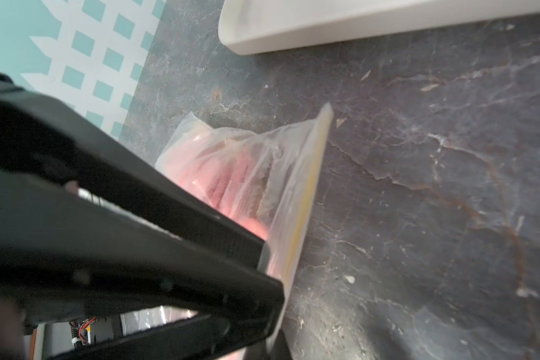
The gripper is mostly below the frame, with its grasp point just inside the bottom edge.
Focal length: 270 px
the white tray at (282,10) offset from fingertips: 1.2 centimeters right / 11.9 centimeters up / 17.4 centimeters forward.
